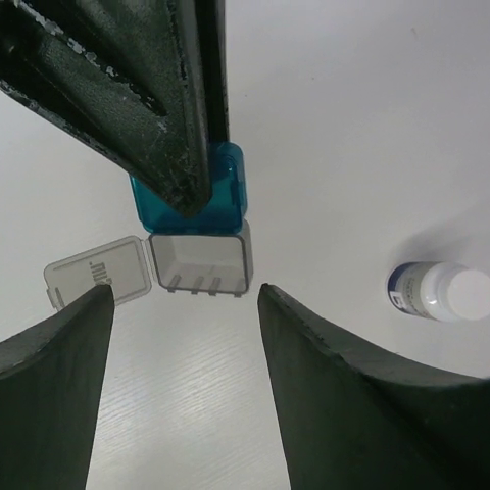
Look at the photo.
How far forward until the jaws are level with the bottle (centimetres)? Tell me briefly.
Approximately 8.7 centimeters.
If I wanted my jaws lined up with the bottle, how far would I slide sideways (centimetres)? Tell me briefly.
19.9 centimeters to the right, roughly.
